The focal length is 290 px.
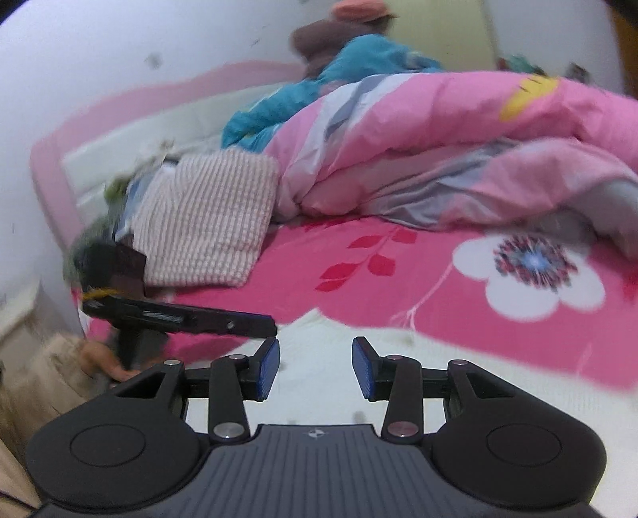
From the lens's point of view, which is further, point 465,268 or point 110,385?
point 465,268

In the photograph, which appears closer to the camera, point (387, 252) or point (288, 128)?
point (387, 252)

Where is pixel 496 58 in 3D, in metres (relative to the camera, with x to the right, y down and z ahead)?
(1.195, -1.436, 1.315)

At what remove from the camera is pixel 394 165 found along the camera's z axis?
1.621 ft

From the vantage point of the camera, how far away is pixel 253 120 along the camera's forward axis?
726mm

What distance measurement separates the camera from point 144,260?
0.305 meters

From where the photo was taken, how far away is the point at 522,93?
0.338 meters

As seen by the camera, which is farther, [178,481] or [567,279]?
[567,279]

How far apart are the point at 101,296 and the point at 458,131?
0.538 meters

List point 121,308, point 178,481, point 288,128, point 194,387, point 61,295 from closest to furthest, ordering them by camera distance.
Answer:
1. point 178,481
2. point 194,387
3. point 121,308
4. point 288,128
5. point 61,295

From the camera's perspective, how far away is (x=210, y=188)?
0.531 metres

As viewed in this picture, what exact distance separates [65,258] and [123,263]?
0.822 m

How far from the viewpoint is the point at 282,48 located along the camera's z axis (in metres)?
1.398

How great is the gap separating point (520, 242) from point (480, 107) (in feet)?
0.744

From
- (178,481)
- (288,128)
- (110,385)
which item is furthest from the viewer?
(288,128)

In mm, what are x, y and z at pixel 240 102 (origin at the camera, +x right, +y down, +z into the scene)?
(-369, -838, 1253)

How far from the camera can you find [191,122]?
3.634 feet

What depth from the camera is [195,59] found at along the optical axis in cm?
108.4

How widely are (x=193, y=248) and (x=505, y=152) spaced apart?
0.553 metres

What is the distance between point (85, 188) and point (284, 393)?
1119 mm

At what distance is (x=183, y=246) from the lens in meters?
0.497

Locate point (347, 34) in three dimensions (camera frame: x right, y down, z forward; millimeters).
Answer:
(105, -807, 764)

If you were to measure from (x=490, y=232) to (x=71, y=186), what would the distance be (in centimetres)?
129.0
